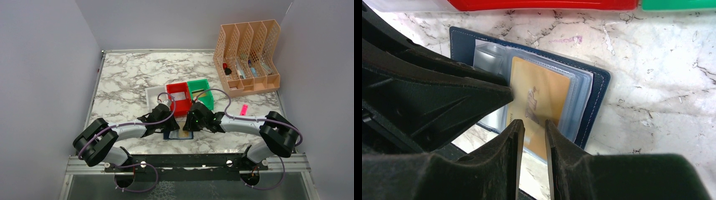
| 3D dist the tan-gold credit card at column 545, row 91 to the spot at pixel column 372, row 68 | 11 centimeters |
| 3D dist the spot at pixel column 508, row 169 to the spot at pixel column 665, row 74 | 11 centimeters |
| 3D dist the spot at pixel column 402, row 137 to the spot at pixel column 422, row 115 | 2 centimeters |
| 3D dist the spot at pixel column 562, row 34 to the spot at pixel column 601, row 121 | 7 centimeters |
